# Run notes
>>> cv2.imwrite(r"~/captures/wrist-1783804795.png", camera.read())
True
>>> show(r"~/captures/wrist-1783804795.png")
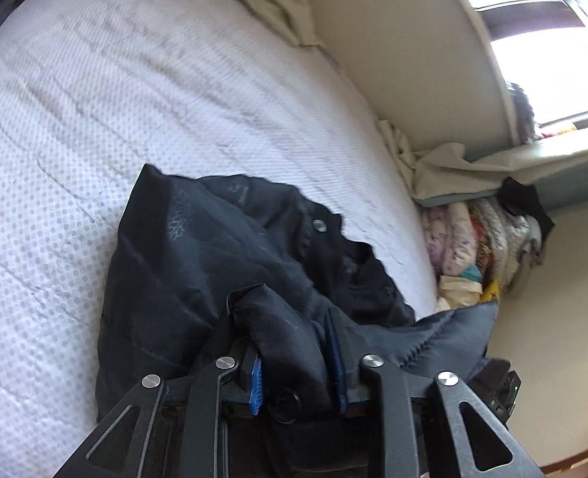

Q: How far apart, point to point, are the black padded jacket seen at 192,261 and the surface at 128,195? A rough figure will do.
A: about 10cm
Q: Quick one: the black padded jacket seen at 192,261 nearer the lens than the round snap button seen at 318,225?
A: yes
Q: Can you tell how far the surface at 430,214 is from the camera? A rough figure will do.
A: about 84cm
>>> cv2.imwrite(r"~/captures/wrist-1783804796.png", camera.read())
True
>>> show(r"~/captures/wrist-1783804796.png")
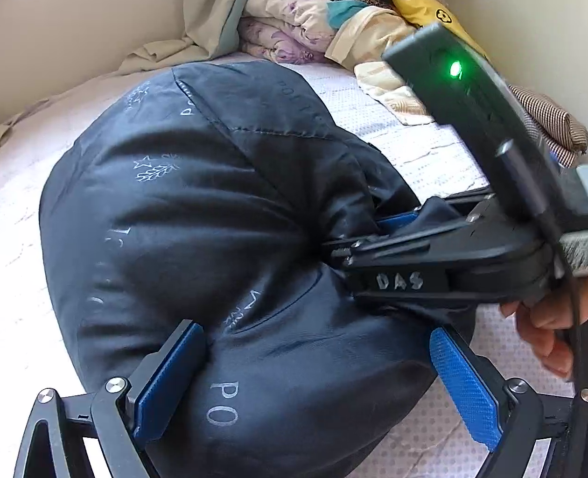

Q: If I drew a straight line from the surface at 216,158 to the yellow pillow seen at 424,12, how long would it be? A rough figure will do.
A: about 65cm
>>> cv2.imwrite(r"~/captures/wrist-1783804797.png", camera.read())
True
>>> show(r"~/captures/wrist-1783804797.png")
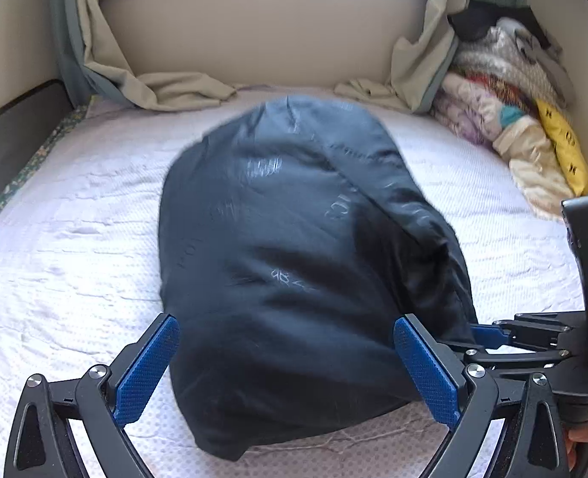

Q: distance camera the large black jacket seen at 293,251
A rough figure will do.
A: about 16cm
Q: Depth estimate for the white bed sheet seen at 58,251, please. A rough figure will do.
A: about 29cm
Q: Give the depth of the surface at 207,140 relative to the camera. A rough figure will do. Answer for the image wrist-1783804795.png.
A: about 24cm
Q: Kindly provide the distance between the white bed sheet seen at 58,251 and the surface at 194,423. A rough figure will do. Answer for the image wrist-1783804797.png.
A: about 36cm
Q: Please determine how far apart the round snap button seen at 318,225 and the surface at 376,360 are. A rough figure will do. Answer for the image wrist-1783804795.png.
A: about 21cm
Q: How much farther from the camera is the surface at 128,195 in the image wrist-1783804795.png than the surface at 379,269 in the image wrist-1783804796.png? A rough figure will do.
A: 5cm
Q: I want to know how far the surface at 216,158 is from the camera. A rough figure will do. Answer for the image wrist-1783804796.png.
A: about 16cm
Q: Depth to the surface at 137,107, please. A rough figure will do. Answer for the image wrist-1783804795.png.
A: about 18cm
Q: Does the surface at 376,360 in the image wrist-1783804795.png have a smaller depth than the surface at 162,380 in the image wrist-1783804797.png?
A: yes
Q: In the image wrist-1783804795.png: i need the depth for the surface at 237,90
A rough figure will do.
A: about 29cm
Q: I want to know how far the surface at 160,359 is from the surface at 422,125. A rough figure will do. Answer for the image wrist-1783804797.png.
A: about 84cm
